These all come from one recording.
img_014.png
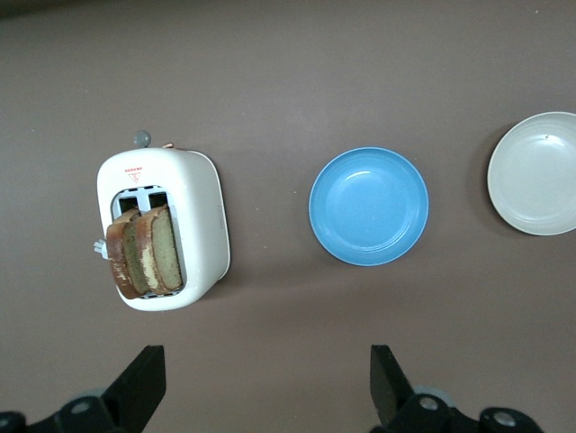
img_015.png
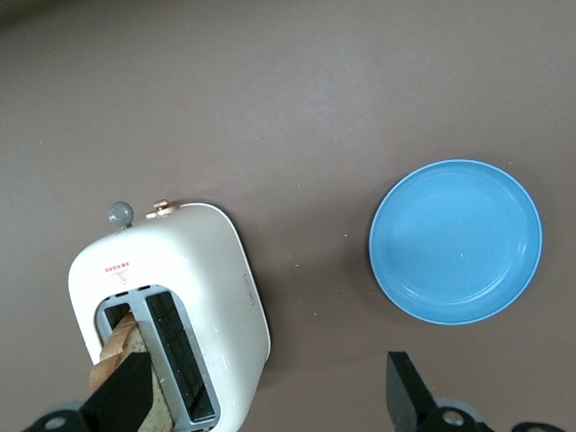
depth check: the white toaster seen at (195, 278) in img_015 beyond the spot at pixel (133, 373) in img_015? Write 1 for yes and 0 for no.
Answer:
1
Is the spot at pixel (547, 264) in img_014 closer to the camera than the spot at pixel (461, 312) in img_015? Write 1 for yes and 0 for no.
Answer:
0
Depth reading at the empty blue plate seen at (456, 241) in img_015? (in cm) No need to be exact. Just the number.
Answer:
48
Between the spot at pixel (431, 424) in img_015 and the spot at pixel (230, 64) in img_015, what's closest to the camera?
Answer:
spot at pixel (431, 424) in img_015
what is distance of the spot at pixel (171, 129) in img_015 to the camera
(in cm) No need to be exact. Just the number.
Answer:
49
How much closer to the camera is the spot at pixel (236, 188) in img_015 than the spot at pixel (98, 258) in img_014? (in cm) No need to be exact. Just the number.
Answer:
15
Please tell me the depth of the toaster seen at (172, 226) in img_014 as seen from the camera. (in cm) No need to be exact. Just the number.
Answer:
47
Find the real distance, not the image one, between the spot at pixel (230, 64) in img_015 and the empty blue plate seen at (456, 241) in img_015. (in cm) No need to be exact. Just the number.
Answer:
35
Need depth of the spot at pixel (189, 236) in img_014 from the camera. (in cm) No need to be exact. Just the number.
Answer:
46
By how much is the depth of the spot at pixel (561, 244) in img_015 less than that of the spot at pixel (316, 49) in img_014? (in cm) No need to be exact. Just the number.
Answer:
11
